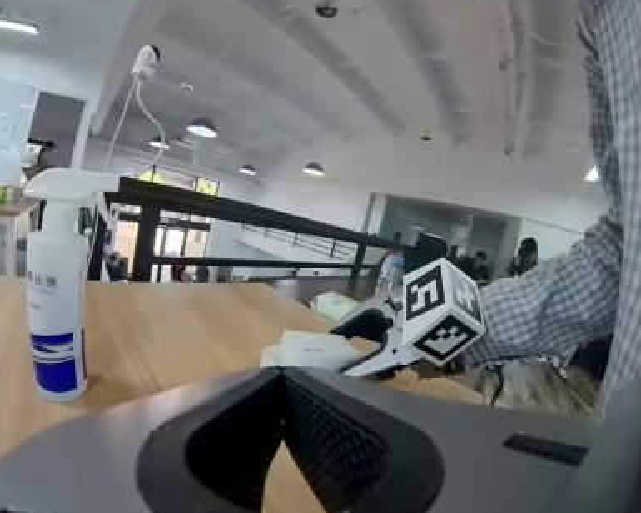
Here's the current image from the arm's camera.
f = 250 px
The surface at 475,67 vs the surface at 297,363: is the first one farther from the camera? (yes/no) yes
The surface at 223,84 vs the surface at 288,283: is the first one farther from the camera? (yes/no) yes
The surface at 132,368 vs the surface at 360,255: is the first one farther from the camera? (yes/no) no
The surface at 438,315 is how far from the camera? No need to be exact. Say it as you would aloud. twenty-three centimetres
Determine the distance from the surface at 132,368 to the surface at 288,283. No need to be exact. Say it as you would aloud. eighty centimetres
